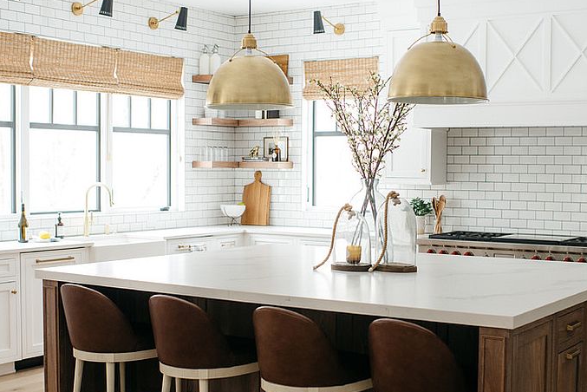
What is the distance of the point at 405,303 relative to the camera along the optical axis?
3.47m

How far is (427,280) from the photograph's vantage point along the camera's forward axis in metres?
4.16

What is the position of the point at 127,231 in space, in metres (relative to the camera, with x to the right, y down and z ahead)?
(-1.46, 0.32, 7.79)

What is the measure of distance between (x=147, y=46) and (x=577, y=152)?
12.7 feet

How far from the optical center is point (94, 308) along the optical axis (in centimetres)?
430

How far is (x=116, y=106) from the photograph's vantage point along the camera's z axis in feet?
25.8

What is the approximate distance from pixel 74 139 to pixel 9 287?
1.71 meters

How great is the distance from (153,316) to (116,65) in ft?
13.2

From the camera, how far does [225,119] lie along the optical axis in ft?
28.4

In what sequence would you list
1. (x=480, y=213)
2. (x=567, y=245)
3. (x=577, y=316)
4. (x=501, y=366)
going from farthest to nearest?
(x=480, y=213), (x=567, y=245), (x=577, y=316), (x=501, y=366)

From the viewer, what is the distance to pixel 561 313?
3.72 metres

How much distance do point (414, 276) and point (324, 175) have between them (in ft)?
13.7

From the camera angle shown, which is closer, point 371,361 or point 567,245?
point 371,361

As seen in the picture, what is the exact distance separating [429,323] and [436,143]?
11.5ft

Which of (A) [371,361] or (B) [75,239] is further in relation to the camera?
(B) [75,239]

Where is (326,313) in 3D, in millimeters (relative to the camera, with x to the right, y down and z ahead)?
(166, 591, 4365)

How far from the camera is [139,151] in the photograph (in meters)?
8.09

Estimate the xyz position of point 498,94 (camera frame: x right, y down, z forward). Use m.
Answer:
(1.60, -0.80, 6.74)

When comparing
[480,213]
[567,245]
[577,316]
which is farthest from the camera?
[480,213]

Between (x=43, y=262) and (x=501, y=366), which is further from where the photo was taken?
(x=43, y=262)

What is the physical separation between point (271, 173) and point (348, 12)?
1758mm

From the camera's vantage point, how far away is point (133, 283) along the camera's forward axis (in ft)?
14.0

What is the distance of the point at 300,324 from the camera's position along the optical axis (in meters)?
3.59
